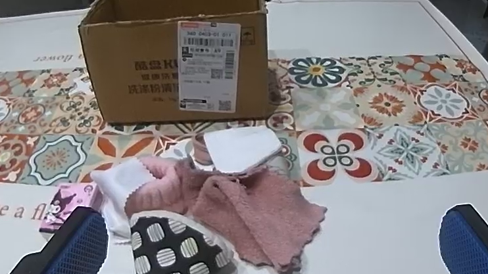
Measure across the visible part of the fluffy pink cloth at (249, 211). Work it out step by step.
Physical span ≈ 17.7 cm
Edge pixels: (150, 172), (312, 237)
Span in the image = √((312 - 150)² + (237 - 172)²) = 175 px
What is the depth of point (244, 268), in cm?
35.4
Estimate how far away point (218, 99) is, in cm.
51.5
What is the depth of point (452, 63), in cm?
65.8
